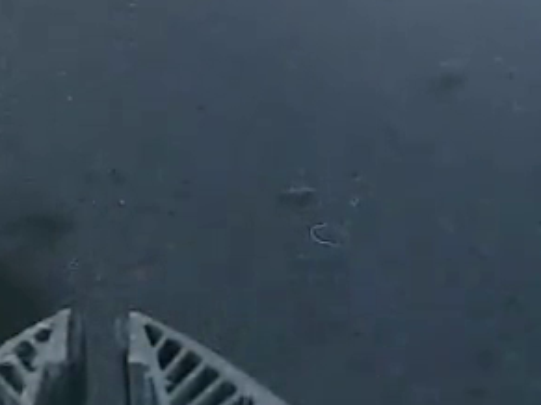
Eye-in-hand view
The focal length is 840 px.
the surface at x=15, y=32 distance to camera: 38.3 centimetres
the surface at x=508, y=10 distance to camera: 42.8 centimetres
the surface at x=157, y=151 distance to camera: 33.7 centimetres
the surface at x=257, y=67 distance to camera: 38.0 centimetres
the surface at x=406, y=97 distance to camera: 37.5 centimetres
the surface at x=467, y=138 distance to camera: 36.0 centimetres
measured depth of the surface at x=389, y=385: 27.5 centimetres
